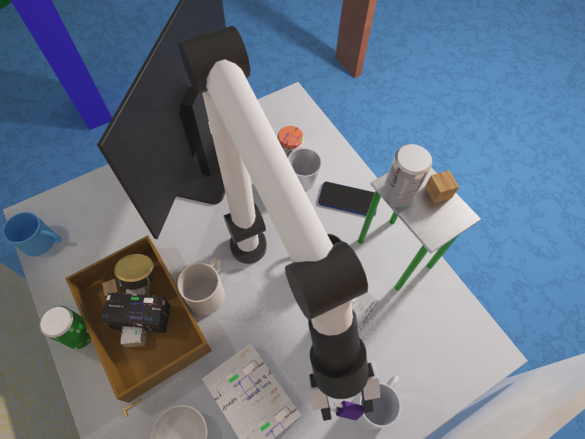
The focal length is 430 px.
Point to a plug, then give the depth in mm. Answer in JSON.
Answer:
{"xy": [348, 410], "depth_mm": 671}

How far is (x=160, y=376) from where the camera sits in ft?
2.964

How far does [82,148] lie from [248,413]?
64.37 inches

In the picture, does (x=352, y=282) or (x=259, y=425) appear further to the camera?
(x=259, y=425)

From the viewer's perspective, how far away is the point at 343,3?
2064 mm

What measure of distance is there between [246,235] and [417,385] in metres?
0.499

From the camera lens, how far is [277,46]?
238.9 cm

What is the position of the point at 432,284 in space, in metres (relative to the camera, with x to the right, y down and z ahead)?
(0.343, 0.160, 1.059)

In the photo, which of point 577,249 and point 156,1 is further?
point 156,1

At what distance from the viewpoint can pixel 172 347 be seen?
3.198 ft

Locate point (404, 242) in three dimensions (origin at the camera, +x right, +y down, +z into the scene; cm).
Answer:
(28.9, 5.9, 111.1)

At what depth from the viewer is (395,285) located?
1040mm

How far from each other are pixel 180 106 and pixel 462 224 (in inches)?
25.25

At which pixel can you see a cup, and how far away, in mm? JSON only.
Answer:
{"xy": [306, 166], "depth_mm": 1183}

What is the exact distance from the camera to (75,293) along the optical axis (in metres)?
0.964

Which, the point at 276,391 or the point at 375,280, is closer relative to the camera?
the point at 276,391

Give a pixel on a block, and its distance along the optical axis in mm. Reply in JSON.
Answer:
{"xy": [442, 186], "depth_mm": 831}

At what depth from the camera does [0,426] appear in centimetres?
88.6

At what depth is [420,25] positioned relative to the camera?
2490 mm

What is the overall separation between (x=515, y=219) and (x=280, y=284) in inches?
52.53

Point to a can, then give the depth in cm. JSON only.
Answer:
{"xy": [134, 271], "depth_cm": 96.7}
